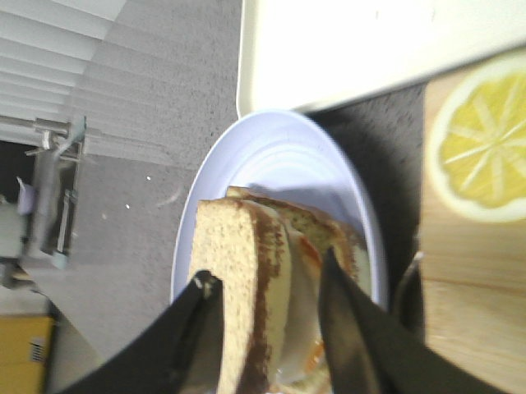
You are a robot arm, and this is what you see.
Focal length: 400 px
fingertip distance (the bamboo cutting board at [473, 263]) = 3.4 inches
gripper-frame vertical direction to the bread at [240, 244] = down
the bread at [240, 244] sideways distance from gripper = left by 0.5 inches
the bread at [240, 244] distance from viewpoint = 7.7 inches
